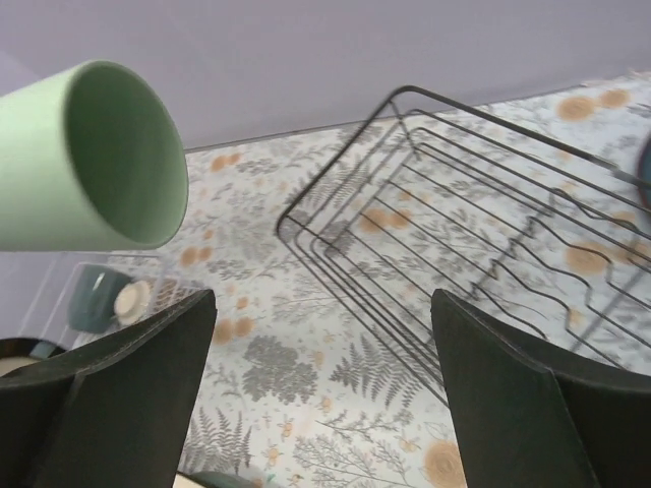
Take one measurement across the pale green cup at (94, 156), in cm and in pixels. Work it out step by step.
Real size ≈ 8.0 cm
Edge pixels: (94, 61), (94, 250)
Size in the image = 250 - 61 = 189 px
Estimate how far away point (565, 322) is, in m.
0.410
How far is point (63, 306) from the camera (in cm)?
80.9
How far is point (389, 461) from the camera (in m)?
0.434
